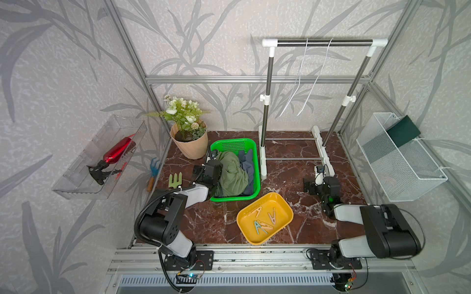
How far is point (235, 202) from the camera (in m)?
0.91
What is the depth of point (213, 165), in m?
0.73
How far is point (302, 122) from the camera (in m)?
1.23
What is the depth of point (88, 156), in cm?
64.6
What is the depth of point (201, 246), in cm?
81.1
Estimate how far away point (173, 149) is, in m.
1.14
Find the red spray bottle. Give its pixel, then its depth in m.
(120, 149), 0.686 m
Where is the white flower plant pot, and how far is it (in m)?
(188, 126), 0.968 m
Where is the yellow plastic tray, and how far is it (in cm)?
(265, 215), 86.4 cm
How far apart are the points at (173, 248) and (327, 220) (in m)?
0.68
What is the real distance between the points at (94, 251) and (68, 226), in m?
0.16
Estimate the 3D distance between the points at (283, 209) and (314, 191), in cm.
17.3
